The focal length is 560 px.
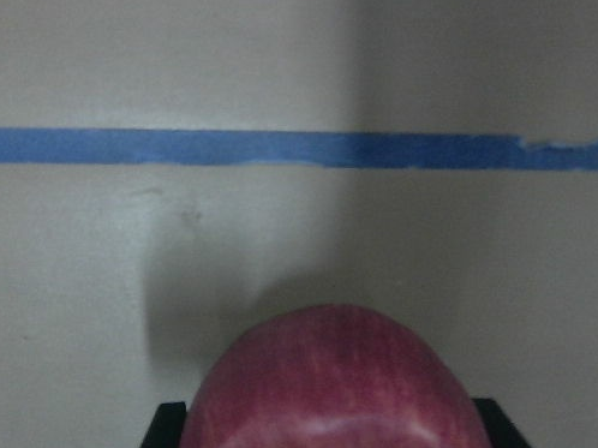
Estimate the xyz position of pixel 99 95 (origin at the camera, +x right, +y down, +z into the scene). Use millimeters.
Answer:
(-56, -36, 154)

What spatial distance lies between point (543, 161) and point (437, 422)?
3.19 inches

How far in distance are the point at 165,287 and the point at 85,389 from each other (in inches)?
1.66

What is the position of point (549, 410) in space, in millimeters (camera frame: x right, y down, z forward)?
(79, 59, 178)

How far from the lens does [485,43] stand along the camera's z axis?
0.508 ft

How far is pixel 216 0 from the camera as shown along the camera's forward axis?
0.150 meters

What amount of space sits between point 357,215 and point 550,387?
0.271 ft

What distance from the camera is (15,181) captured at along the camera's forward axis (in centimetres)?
15.8

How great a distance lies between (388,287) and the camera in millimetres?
168

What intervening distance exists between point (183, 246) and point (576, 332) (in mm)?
122

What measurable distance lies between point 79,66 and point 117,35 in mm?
14

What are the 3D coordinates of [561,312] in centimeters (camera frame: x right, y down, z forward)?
(7.9, 2.7, 17.1)

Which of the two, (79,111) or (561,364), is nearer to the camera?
(79,111)

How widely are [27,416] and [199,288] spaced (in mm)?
69

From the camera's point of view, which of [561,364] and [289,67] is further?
[561,364]

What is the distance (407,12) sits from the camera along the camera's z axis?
0.152 m

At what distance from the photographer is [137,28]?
151 millimetres

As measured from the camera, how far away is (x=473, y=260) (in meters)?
0.167

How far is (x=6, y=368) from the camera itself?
0.554 ft

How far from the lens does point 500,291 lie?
0.169m
